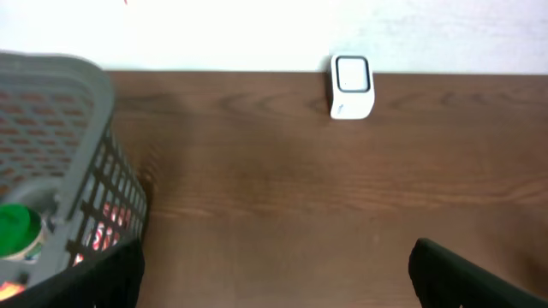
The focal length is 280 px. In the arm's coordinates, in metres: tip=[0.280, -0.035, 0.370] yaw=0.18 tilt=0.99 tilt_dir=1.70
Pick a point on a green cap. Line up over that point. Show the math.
Green cap: pixel (20, 218)
Where the gripper would land: (252, 302)
Error right in the image ≈ -0.308 m
Error up in the image ≈ 0.085 m
Image right, in the arm's axes = (cos(yaw), sin(yaw)) = (cos(0.18), sin(0.18)) = (0.984, 0.179)
Image up, in the arm's axes = (-sin(yaw), cos(yaw)) = (-0.179, 0.984)
Move = error right × image right + error up × image up = -0.308 × (0.984, 0.179) + 0.085 × (-0.179, 0.984) = (-0.318, 0.029) m
New position = tip + move = (0.280, -0.035) + (-0.318, 0.029) = (-0.038, -0.006) m
Length of the move = √((-0.318)² + 0.029²) = 0.319 m
Lined up to begin with (within 0.02 m)? 0.319 ≥ 0.02, so no
